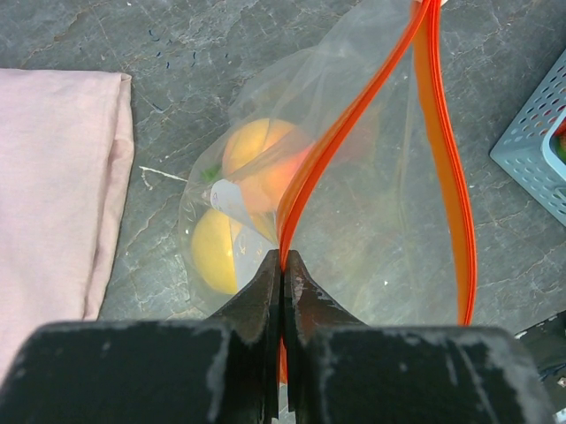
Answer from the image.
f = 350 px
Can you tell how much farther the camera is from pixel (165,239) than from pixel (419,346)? 31.1cm
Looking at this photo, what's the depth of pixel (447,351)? 3.2cm
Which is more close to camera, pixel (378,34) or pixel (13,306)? Pixel (13,306)
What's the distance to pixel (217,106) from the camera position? 34.6cm
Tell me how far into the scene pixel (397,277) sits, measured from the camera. 38.2cm
